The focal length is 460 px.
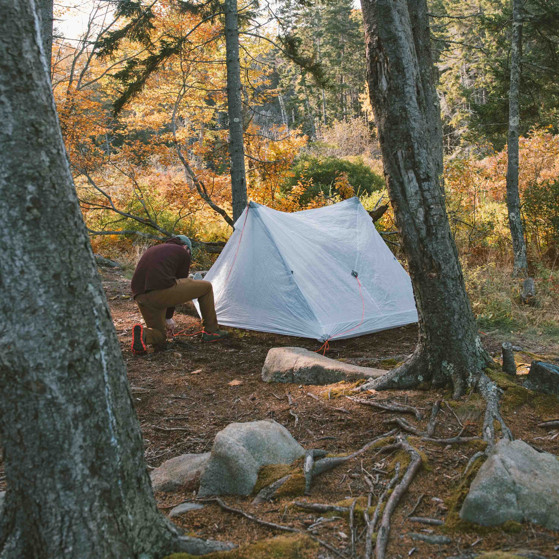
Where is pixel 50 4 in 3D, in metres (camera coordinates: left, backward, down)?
(3.31, -6.69, -3.98)

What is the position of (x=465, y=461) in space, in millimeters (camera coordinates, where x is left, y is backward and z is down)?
(-914, -2271, 894)

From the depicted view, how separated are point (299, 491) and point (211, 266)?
6319mm

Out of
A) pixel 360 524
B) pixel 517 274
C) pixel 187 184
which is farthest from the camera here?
pixel 187 184

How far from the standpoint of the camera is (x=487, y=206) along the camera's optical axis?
10.8m

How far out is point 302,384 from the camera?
3918 millimetres

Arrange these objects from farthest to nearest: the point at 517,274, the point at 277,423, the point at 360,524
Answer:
the point at 517,274, the point at 277,423, the point at 360,524

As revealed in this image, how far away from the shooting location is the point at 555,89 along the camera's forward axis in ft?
32.3

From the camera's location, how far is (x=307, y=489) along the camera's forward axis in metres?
2.12

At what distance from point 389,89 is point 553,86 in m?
9.43

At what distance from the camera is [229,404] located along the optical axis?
12.3 feet

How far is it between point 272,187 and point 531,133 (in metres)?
10.5

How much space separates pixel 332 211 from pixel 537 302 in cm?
327

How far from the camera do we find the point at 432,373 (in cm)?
326

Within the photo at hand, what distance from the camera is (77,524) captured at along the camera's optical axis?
136 centimetres

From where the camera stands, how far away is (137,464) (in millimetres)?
1509

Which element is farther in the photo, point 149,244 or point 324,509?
point 149,244

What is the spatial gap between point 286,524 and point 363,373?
1.99 metres

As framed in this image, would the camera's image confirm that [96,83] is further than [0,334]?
Yes

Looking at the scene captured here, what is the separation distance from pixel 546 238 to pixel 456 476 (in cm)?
763

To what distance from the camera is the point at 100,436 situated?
140cm

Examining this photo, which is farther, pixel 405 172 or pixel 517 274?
pixel 517 274

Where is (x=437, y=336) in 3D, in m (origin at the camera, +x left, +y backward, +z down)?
(-1.08, -3.17, 0.39)
